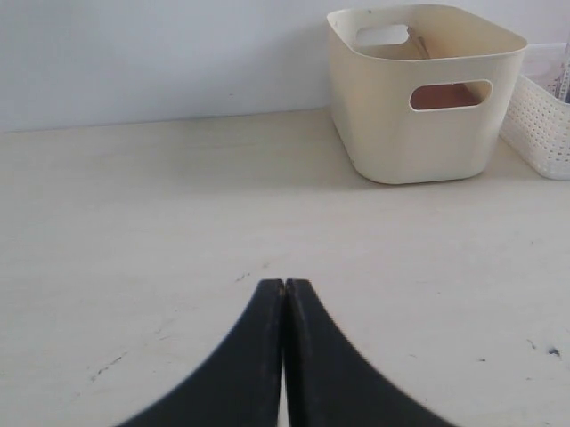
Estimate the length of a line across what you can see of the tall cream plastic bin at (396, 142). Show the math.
Physical span ≈ 21.6 cm
Edges: (331, 97), (512, 90)
Span in pixels = √((512 - 331)² + (97 - 90)²) = 181 px
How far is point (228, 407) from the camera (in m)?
0.062
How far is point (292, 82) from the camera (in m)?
0.659
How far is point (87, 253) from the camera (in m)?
0.417
